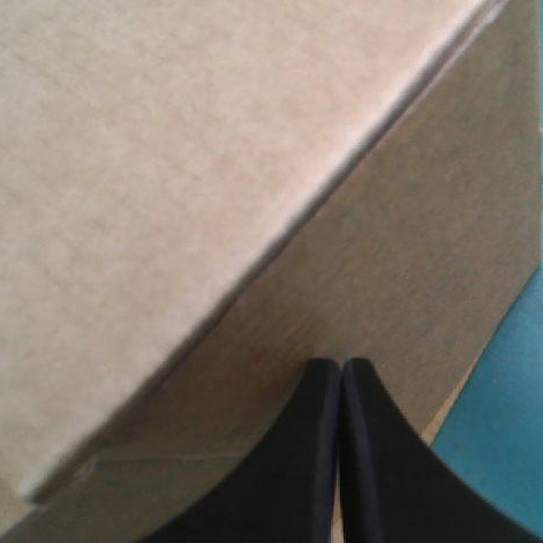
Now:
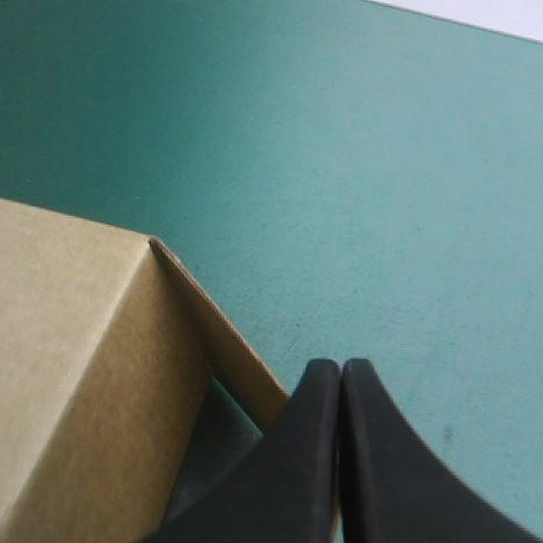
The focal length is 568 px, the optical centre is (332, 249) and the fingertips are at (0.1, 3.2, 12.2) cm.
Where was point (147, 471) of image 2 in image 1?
[434, 327]
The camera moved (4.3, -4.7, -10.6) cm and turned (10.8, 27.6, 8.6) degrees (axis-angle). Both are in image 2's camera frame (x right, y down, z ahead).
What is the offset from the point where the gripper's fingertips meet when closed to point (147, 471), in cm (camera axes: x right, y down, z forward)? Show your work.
Match in image 1: (434, 327)
Lens distortion: small
With the camera's turn undone = (434, 327) rotated by (-10.8, -27.6, -8.6) degrees = (173, 450)
Parallax in x = 173 − 147 = 26 px
Pixels from centre = 173 − 332 = -159 px
Depth = (focal length × move right − pixels from centre × move ahead) / parallax = (568 × 4.3 − (-159) × (-10.6)) / 26 = (2442.4 − 1685.4) / 26 = 757 / 26 = 29.1 cm
Right of the camera ≈ -9.4 cm
Down from the camera ≈ 11.2 cm
Offset = (right, down, depth) − fingertips = (-9.4, 11.2, 29.1) − (0.1, 3.2, 12.2) = (-9.5, 8.0, 16.9) cm
Between the fingers? no
